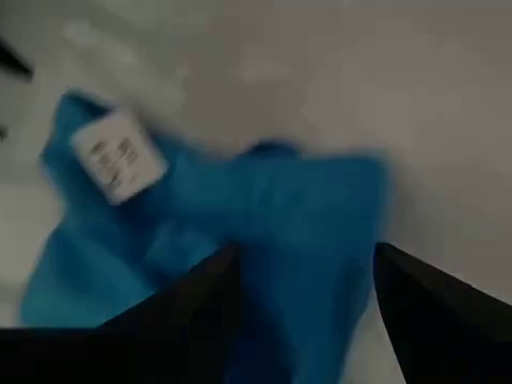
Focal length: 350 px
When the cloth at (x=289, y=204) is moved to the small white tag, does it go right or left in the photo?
Left.
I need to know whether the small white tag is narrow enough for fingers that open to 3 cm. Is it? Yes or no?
No.
